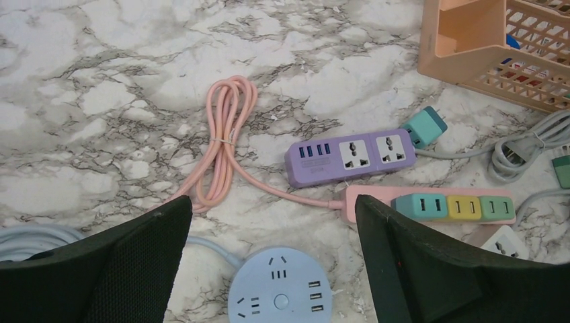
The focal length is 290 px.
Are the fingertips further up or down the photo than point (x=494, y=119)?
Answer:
Down
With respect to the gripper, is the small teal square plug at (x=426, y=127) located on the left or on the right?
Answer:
Right
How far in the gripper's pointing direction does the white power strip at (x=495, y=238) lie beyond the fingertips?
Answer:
7.4 centimetres
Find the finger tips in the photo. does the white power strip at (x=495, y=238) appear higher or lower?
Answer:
Lower
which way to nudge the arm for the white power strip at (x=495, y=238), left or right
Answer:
Right
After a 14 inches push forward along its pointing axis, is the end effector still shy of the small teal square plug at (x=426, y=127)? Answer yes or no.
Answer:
No
